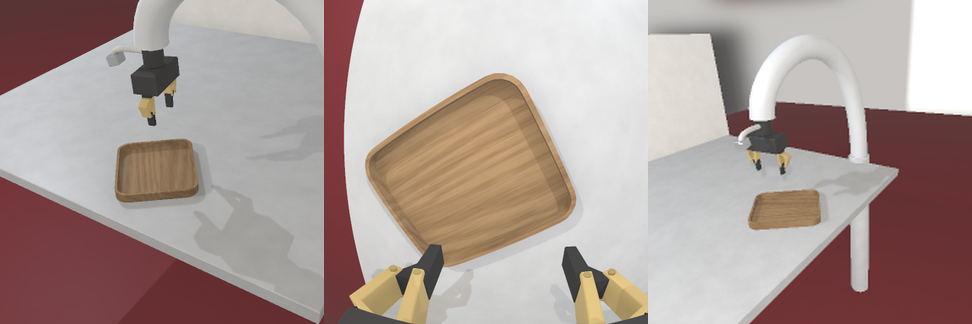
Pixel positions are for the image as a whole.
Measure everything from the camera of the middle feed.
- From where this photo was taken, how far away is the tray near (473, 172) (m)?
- 0.252 meters
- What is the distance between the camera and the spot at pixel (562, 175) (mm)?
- 227 millimeters
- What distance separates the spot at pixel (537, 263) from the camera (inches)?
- 11.3 inches
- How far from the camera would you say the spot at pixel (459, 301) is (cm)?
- 32.4 centimeters
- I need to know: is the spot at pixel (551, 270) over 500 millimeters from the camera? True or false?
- false
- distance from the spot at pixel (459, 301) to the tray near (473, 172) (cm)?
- 24.2 centimeters
